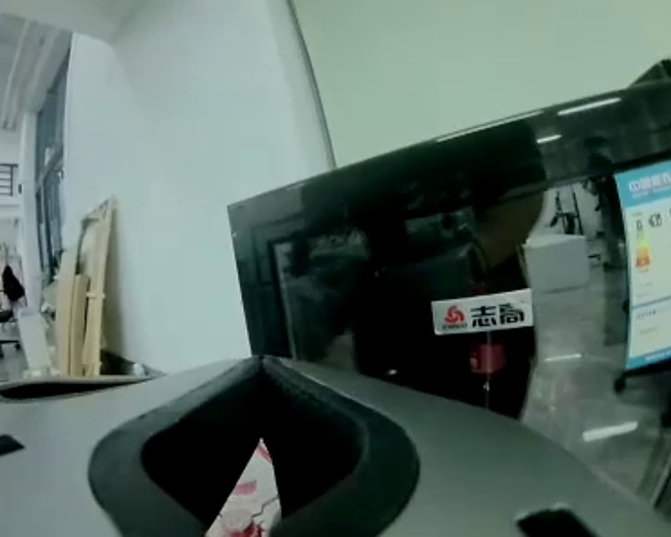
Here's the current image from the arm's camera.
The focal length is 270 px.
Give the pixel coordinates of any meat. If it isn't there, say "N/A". N/A
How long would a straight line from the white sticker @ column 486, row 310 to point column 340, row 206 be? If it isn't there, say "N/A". 11.6 cm
